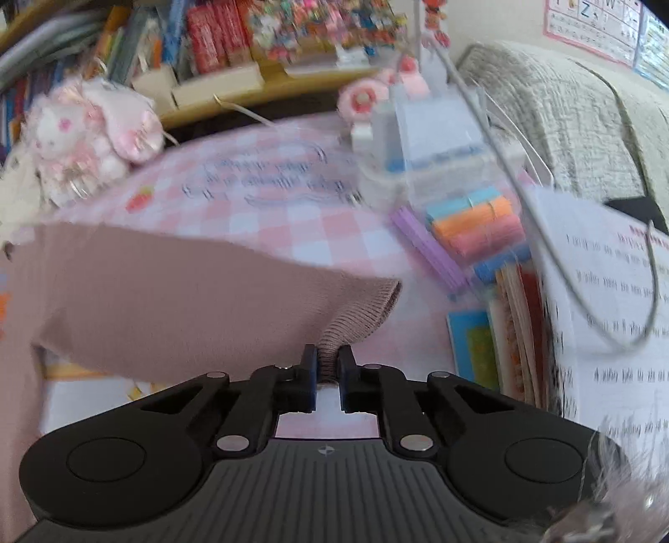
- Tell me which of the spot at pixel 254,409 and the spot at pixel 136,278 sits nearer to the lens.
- That's the spot at pixel 254,409.
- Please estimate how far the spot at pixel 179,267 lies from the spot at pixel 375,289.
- It's about 14.8cm.
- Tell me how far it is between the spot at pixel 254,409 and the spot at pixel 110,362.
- They're about 18.3cm apart.
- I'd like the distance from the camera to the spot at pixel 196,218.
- About 26.5cm from the camera.
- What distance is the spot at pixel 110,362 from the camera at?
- Close to 18.3cm.
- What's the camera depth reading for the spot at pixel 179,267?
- The spot at pixel 179,267 sits about 22.3cm away.
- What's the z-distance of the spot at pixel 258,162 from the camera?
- It's about 30.7cm away.
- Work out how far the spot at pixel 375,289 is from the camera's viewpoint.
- The camera is 18.8cm from the spot at pixel 375,289.
